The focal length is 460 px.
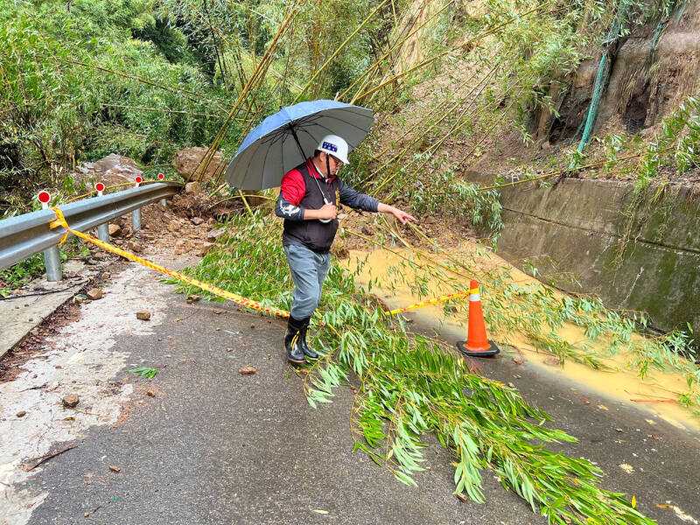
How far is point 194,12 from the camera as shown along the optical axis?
6.88 metres

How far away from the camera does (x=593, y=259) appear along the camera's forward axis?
579 centimetres

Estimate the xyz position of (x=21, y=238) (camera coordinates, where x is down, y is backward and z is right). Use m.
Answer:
(-0.16, -3.15, -2.24)

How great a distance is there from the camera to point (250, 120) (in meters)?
8.94

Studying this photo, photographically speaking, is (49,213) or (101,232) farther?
(101,232)

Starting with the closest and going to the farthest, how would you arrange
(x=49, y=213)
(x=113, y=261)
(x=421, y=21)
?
(x=49, y=213)
(x=113, y=261)
(x=421, y=21)

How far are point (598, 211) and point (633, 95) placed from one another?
253 centimetres

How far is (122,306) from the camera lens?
12.8 ft

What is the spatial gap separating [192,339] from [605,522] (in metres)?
2.74

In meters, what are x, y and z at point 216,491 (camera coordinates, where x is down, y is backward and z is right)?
(0.96, -1.94, -0.56)

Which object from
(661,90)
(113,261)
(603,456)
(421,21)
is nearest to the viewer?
(603,456)

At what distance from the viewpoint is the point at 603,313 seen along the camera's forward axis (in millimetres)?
5352

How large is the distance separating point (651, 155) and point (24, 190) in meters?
7.16

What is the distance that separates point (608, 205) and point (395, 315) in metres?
3.21

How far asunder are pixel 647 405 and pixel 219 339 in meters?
3.35

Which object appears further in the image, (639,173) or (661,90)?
(661,90)

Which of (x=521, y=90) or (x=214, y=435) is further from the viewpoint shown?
(x=521, y=90)

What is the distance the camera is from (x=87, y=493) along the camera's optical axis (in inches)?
72.1

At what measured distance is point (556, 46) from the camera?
559cm

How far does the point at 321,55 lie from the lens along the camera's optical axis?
7.46 metres

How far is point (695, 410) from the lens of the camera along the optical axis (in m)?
3.52

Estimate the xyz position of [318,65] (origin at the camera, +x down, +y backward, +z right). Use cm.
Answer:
(-336, -788, -54)

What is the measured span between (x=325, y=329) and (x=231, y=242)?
164cm
